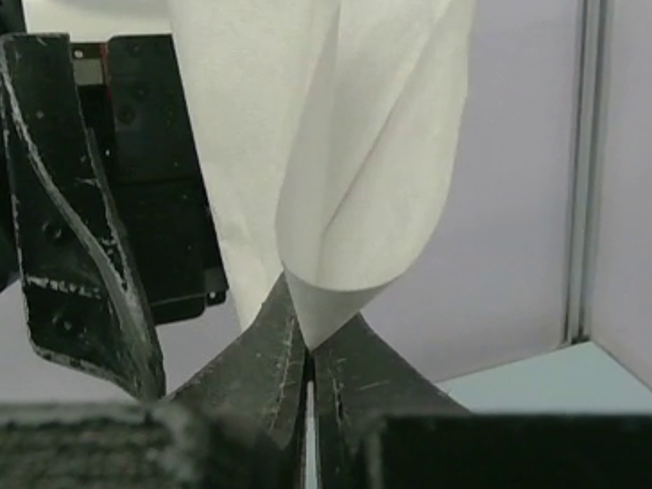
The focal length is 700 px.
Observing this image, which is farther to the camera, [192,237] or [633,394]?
[633,394]

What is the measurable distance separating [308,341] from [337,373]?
0.013 metres

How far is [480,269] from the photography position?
939 millimetres

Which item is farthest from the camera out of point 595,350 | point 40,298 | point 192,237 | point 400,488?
point 595,350

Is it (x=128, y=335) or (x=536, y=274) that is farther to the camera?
(x=536, y=274)

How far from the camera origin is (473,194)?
88.9 centimetres

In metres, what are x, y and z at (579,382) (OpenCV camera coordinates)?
(0.325, 0.176, 0.911)

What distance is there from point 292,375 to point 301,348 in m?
0.011

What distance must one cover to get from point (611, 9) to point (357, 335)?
83.9 centimetres

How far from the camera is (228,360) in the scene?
96 millimetres

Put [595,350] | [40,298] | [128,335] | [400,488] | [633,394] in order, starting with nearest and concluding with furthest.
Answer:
[400,488] → [128,335] → [40,298] → [633,394] → [595,350]

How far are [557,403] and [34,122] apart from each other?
2.619ft

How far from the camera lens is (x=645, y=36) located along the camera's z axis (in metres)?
0.772

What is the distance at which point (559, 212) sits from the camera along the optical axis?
0.940 meters

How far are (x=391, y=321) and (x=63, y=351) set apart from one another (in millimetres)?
736

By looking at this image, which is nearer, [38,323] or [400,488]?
[400,488]

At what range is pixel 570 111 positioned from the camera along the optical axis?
88.2cm

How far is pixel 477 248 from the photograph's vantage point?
3.030ft

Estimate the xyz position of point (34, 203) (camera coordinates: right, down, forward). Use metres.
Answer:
(-0.090, -0.013, 0.213)

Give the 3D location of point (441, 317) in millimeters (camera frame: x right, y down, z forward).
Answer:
(155, 98, 951)

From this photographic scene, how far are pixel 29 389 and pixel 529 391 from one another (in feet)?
2.010

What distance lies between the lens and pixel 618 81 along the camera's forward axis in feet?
2.737

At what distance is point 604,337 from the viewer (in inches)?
38.17
